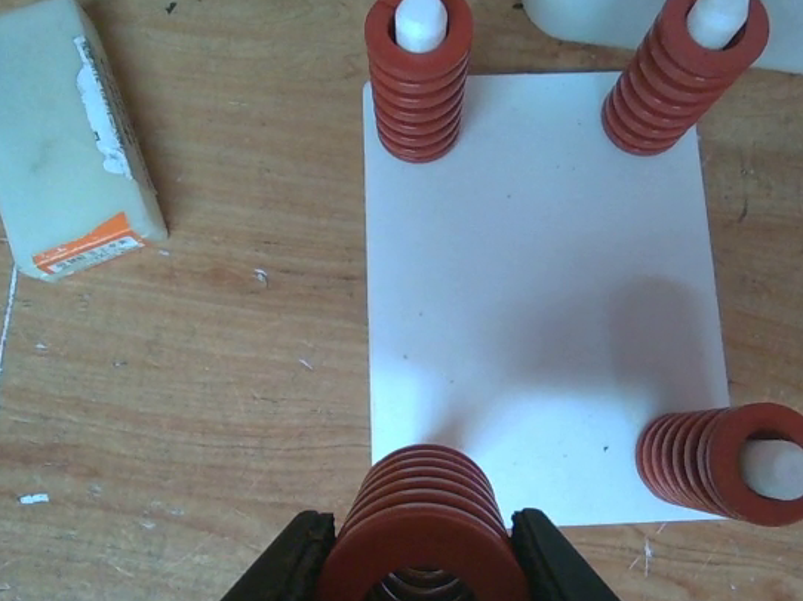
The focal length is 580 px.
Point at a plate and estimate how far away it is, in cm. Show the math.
Location: (542, 327)
Edge pixels: (367, 304), (715, 295)
Apparent span = sqrt((715 - 367)**2 + (304 - 295)**2) = 348 px
Actual span ~ 12.0 cm
Depth = focal length * actual span / apparent span = 580 * 12.0 / 348 = 20.0 cm
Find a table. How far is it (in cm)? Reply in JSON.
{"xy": [172, 431], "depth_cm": 20.3}
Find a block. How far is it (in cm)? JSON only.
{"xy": [54, 128], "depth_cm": 20.1}
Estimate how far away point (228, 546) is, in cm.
19.7
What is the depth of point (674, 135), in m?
0.191
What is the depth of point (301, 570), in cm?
7.2
